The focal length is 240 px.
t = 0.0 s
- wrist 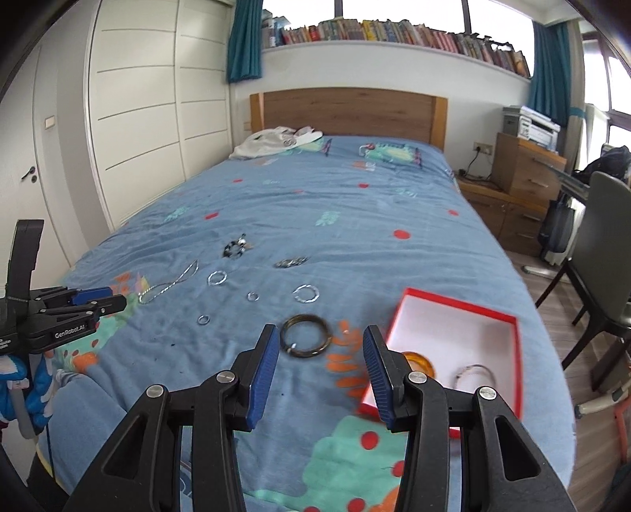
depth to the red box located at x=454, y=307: 34.6 centimeters
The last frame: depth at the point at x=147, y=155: 110.0 centimeters
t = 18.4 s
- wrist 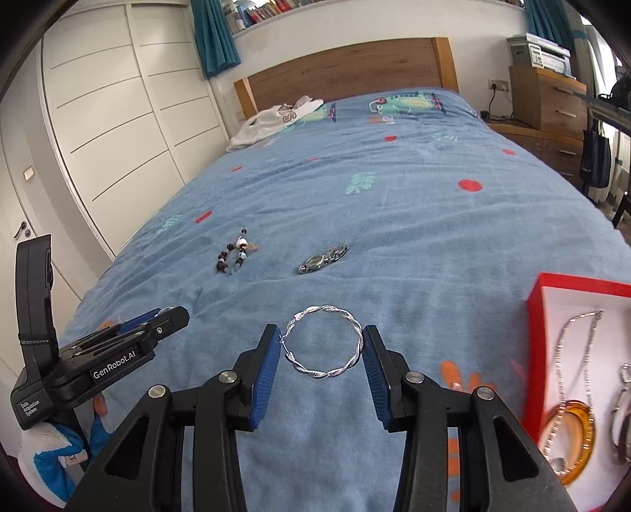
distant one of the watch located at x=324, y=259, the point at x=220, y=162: The point at x=220, y=162
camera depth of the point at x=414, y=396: 6.9 centimeters
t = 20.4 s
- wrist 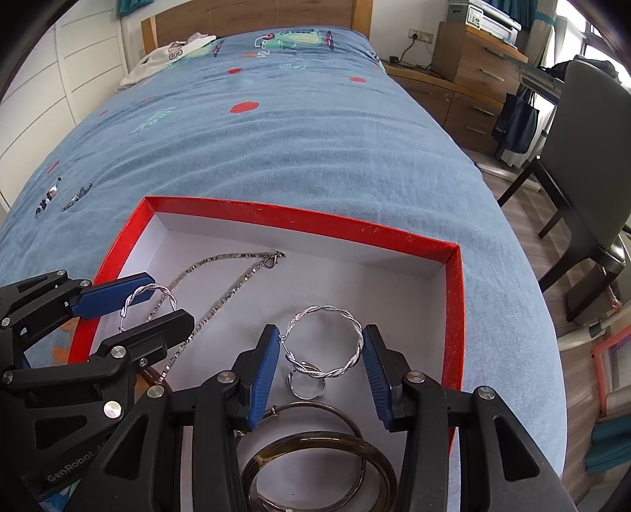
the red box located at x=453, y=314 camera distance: 10.1 centimeters
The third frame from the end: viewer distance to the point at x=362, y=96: 146.2 centimeters
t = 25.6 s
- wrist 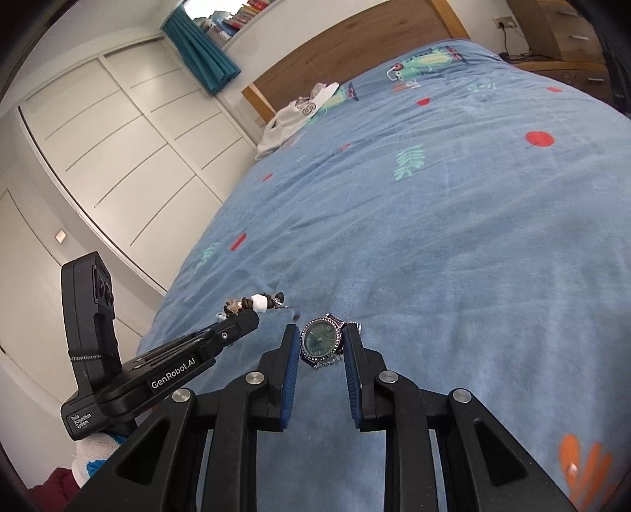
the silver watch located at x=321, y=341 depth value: 11.6 centimeters
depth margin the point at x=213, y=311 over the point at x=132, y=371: 25.2 centimeters
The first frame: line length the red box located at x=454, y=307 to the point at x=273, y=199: 63.1 centimeters
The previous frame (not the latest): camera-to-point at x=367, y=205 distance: 17.4 centimeters
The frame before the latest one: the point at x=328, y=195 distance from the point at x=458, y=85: 147.2 centimeters
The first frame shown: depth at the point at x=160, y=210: 78.8 centimeters
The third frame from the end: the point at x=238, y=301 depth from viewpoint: 27.2 centimeters
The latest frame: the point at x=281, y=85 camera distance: 132.6 centimeters
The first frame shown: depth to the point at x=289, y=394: 27.4 centimeters
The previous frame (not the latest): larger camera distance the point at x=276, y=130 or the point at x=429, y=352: The point at x=276, y=130
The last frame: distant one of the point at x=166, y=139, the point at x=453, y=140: The point at x=166, y=139
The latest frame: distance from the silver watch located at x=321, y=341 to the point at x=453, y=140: 34.2 centimeters
